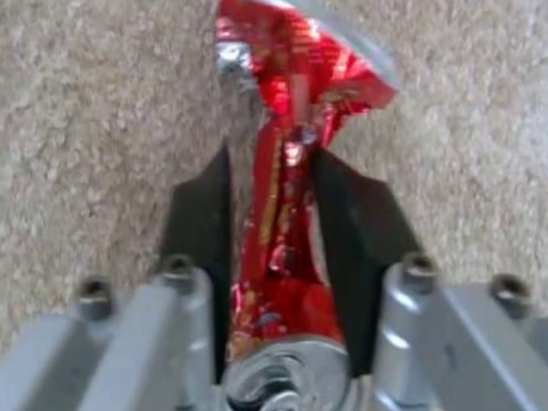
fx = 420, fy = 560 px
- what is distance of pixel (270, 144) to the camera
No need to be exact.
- 13 cm.
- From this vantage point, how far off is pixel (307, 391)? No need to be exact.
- 12 cm.
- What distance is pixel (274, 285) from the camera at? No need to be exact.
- 12 cm.
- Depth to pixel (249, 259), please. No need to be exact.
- 12 cm.
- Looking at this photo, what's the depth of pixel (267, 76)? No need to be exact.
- 13 cm.
